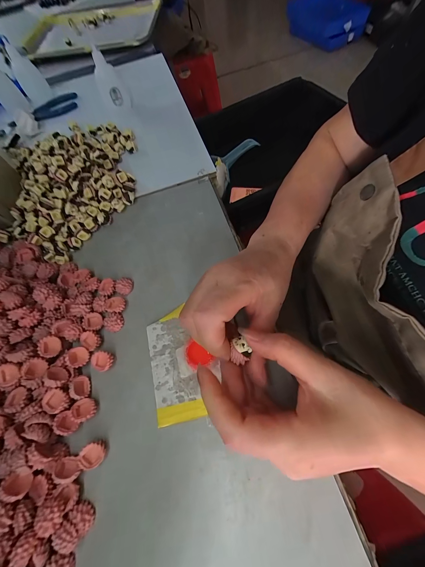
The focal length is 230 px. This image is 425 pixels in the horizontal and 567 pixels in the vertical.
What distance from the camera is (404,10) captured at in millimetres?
1555

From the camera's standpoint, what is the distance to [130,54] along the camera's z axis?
49.5cm

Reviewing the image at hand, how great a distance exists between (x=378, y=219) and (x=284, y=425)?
0.181 meters

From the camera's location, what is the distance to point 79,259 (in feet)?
0.927

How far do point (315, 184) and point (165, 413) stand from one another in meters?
0.287

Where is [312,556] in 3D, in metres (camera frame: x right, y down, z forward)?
(0.070, 0.190, 0.159)

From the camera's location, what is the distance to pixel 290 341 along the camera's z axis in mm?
156

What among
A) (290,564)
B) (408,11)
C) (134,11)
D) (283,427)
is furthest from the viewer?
(408,11)

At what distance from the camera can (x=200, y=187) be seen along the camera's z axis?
0.314 meters

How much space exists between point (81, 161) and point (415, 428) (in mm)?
434

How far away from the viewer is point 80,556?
171 millimetres

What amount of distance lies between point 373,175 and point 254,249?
11.7 centimetres

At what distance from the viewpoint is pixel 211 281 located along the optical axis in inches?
6.80

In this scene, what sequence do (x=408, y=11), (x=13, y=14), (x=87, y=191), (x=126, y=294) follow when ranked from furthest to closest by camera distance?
(x=408, y=11), (x=13, y=14), (x=87, y=191), (x=126, y=294)

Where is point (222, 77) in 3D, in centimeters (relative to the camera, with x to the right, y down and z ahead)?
(6.9, -148.2, 163.9)

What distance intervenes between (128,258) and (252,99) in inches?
29.91

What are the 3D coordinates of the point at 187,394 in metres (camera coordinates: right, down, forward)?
(-0.023, 0.100, 0.206)

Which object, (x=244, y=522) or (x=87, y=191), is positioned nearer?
(x=244, y=522)

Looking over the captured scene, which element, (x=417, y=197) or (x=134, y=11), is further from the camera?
(x=134, y=11)

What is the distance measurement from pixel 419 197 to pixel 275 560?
0.284 metres

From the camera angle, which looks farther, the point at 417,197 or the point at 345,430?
the point at 417,197

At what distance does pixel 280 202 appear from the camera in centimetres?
26.5

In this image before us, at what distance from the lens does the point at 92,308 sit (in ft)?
0.803
